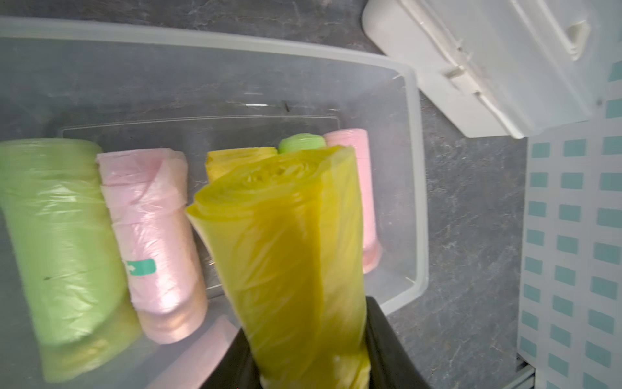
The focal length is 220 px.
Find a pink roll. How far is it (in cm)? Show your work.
Location: (143, 176)
Opposite edges: (139, 150), (172, 342)
Apparent size = √((172 - 139)² + (342 - 150)²) = 195 px
Real size ≈ 13.5 cm
Distance from the camera = focal length × real size / apparent size = 220 × 13.5 / 195 = 15.2 cm
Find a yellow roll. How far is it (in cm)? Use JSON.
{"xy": [223, 159], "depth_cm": 16.8}
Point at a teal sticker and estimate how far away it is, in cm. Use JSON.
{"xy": [139, 268], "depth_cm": 14.9}
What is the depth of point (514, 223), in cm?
42.8
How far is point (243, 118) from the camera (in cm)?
21.5
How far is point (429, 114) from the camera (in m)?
0.317
